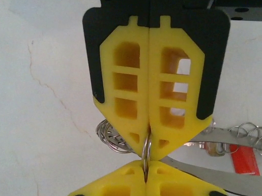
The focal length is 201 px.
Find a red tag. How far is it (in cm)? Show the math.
Location: (245, 160)
Edge pixels: (240, 146), (247, 174)
Size in pixels = √((247 - 240)² + (174 - 146)²) = 29 px
True size ≈ 2.8 cm
Depth = focal length × true size / size in pixels = 201 × 2.8 / 29 = 19.4 cm
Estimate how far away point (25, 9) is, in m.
0.362
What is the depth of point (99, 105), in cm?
9.1
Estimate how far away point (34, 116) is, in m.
0.310
